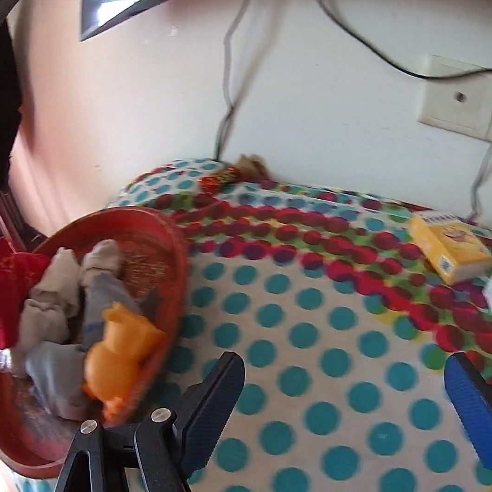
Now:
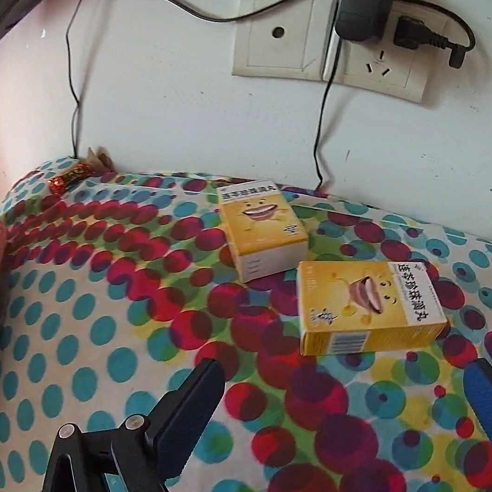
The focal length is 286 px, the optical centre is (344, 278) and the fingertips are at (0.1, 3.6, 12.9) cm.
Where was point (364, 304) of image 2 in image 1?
out of view
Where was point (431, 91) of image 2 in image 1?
out of view
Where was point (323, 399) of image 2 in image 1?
out of view
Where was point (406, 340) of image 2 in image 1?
out of view
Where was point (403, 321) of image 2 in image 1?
out of view
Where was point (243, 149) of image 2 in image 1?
[417, 180]
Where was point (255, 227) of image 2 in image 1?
[460, 247]
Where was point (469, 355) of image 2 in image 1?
out of view
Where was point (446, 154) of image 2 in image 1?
out of view
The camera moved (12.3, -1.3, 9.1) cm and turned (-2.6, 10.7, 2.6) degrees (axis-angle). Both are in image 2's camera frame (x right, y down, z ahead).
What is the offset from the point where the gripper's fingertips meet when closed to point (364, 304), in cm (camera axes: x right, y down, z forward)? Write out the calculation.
Same point in image 1: out of view, so can't triangulate
Estimated depth ~ 16.2 cm
Right of the camera = (x - centre x) * depth / focal length = (364 - 344) * 16.2 / 286 = 1.1 cm
Down from the camera = (y - centre y) * depth / focal length = (304 - 278) * 16.2 / 286 = 1.5 cm
From the fingertips = (right, down, depth) - fingertips = (1.1, 1.5, 16.2) - (0.1, 3.6, 12.9) = (1.0, -2.1, 3.3) cm
Would the fingertips close on that exact spot? no
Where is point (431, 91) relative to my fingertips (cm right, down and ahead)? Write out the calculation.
Same point in image 1: out of view, so can't triangulate
Estimated depth ~ 19.3 cm
Right of the camera ~ 7.3 cm
Down from the camera ~ -15.7 cm
From the fingertips = (right, down, depth) - fingertips = (7.3, -15.7, 19.3) - (0.1, 3.6, 12.9) = (7.2, -19.3, 6.4) cm
Would the fingertips close on that exact spot? no
